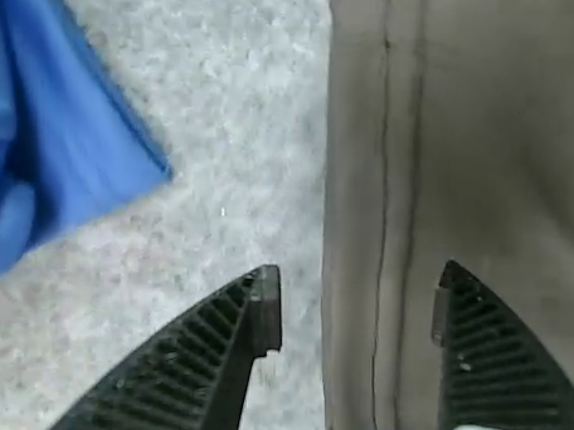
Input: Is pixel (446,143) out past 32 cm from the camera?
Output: no
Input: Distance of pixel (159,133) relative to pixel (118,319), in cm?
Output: about 5.5 cm
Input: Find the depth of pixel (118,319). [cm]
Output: about 15.6 cm
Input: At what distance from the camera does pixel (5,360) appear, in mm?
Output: about 164 mm
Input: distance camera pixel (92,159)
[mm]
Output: about 128 mm
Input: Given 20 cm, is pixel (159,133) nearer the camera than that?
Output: yes
